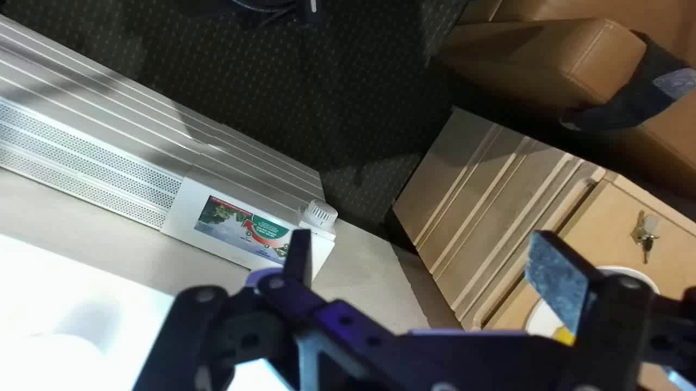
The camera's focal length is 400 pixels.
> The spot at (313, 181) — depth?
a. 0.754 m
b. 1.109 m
b
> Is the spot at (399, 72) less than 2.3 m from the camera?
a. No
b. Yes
b
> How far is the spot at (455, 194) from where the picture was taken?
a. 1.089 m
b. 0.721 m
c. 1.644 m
a
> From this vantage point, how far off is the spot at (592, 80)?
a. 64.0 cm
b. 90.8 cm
a
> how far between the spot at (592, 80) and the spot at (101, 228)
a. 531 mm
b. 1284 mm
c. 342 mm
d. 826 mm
d
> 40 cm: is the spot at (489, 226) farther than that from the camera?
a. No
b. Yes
b
